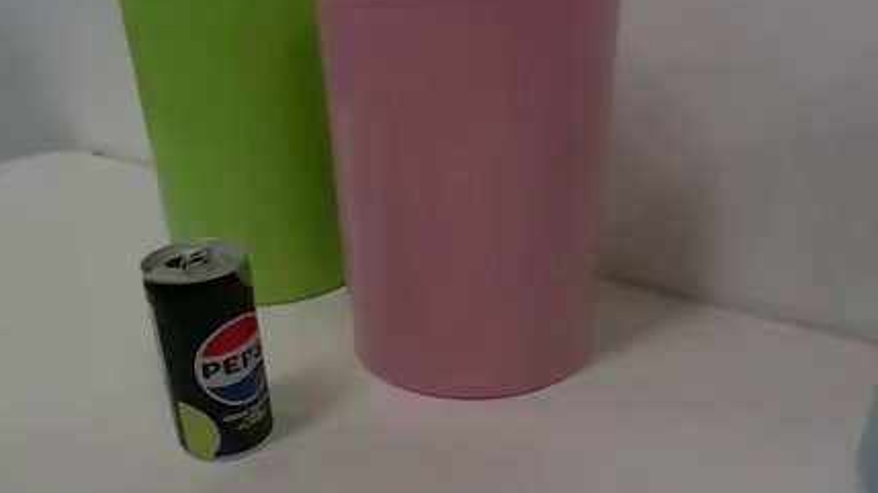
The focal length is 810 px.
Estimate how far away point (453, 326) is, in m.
0.433
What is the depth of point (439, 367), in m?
0.447
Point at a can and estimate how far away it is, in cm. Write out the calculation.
Pixel: (203, 314)
Opposite edges: (190, 241), (226, 455)
Span in pixels = √((226 - 190)² + (455 - 241)²) = 217 px
True span ≈ 11.1 cm
Distance = focal length · true span / span in pixels = 810 · 11.1 / 217 = 41.4 cm
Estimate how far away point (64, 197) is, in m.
0.843
